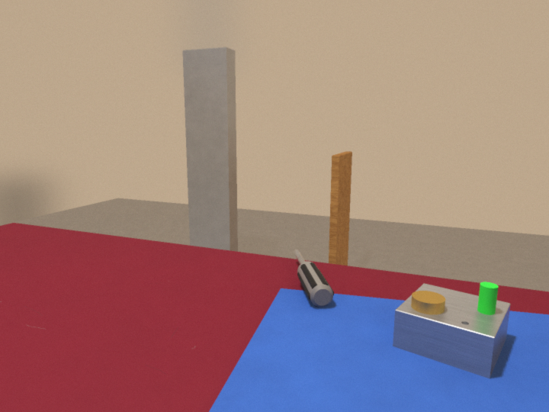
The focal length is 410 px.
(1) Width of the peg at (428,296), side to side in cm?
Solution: 2.7
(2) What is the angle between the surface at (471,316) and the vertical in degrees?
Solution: 90
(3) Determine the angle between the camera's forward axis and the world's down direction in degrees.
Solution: 79
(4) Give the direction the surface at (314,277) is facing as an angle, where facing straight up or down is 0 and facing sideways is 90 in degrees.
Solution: 9
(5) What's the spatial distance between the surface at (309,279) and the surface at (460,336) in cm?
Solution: 16.3
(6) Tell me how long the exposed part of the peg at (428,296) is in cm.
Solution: 1.0
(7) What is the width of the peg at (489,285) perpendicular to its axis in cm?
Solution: 1.3
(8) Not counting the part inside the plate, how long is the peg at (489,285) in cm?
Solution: 2.3
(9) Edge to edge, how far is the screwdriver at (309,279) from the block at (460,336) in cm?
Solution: 7.7
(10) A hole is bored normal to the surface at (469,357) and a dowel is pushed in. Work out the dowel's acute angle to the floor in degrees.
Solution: 0
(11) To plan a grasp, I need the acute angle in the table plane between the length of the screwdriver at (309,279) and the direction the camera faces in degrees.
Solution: 7
